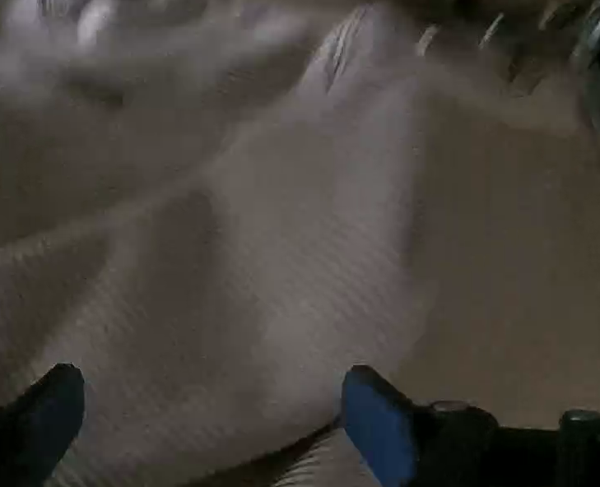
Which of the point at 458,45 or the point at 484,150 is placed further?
the point at 458,45

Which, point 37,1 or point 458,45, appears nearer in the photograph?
point 37,1

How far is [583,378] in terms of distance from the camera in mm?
248

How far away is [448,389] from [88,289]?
0.13m

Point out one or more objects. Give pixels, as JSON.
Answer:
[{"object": "shirt", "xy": [37, 184]}]

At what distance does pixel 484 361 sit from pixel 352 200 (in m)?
0.09

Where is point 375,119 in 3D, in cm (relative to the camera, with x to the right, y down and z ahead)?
(3.9, -6.2, 31.0)

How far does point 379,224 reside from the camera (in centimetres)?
25.1

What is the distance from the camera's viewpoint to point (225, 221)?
0.748 feet

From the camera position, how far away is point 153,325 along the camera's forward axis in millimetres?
188

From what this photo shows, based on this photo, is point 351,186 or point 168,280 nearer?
point 168,280

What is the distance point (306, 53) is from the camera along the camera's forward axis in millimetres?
355

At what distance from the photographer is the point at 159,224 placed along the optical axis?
0.21 m

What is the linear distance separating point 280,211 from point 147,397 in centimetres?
9.5

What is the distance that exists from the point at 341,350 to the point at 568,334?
0.13 m

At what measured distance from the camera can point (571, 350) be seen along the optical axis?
25.7 cm

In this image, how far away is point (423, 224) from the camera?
0.883ft

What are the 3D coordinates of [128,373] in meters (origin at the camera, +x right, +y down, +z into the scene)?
(-0.050, 0.038, 0.175)
